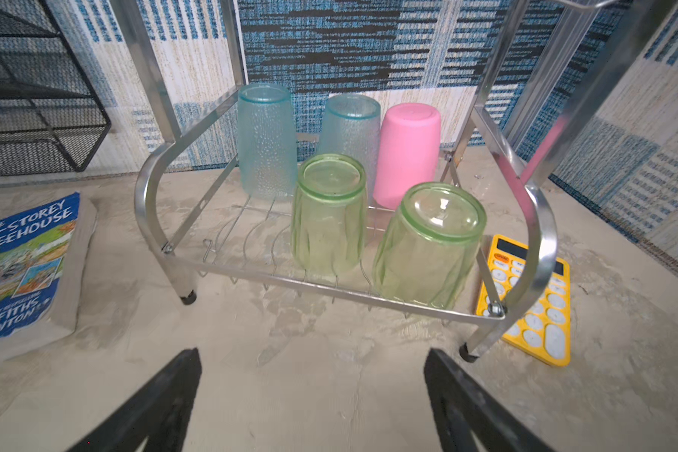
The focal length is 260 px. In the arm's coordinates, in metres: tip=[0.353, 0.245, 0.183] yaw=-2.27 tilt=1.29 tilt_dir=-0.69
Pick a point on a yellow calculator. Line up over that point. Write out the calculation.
Yellow calculator: at (538, 335)
Where the gripper would land: (312, 451)
Error right in the picture ≈ 0.239 m
Error up in the picture ≈ 0.086 m
Picture right, in the arm's axes = (cos(yaw), sin(yaw)) = (cos(-2.27), sin(-2.27)) = (-0.644, -0.765)
Picture up, in the arm's axes = (-sin(yaw), cos(yaw)) = (0.765, -0.644)
Move = error right * picture right + error up * picture up = 0.239 * (-0.644, -0.765) + 0.086 * (0.765, -0.644) = (-0.088, -0.238) m
New position = tip + move = (0.353, 0.245) + (-0.088, -0.238) = (0.265, 0.007) m
Distance to move = sqrt((-0.088)^2 + (-0.238)^2) = 0.254 m
Lined up already (within 0.02 m)? 0.254 >= 0.02, so no
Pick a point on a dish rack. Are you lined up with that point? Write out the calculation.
Dish rack: at (245, 229)
Where the gripper would land: (312, 451)
Error right in the picture ≈ -0.098 m
Error up in the picture ≈ 0.236 m
Picture right, in the arm's axes = (cos(yaw), sin(yaw)) = (cos(-2.27), sin(-2.27)) = (-0.644, -0.765)
Picture up, in the arm's axes = (-sin(yaw), cos(yaw)) = (0.765, -0.644)
Move = error right * picture right + error up * picture up = -0.098 * (-0.644, -0.765) + 0.236 * (0.765, -0.644) = (0.244, -0.077) m
New position = tip + move = (0.353, 0.245) + (0.244, -0.077) = (0.597, 0.168) m
Distance to move = sqrt(0.244^2 + (-0.077)^2) = 0.256 m
Lined up (within 0.02 m)? 0.256 >= 0.02, so no
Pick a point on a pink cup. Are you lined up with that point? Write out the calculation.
Pink cup: at (408, 159)
Where the gripper would land: (312, 451)
Error right in the picture ≈ 0.108 m
Error up in the picture ≈ 0.218 m
Picture right, in the arm's axes = (cos(yaw), sin(yaw)) = (cos(-2.27), sin(-2.27)) = (-0.644, -0.765)
Picture up, in the arm's axes = (-sin(yaw), cos(yaw)) = (0.765, -0.644)
Move = error right * picture right + error up * picture up = 0.108 * (-0.644, -0.765) + 0.218 * (0.765, -0.644) = (0.097, -0.223) m
New position = tip + move = (0.353, 0.245) + (0.097, -0.223) = (0.450, 0.022) m
Distance to move = sqrt(0.097^2 + (-0.223)^2) = 0.243 m
Lined up (within 0.02 m)? 0.243 >= 0.02, so no
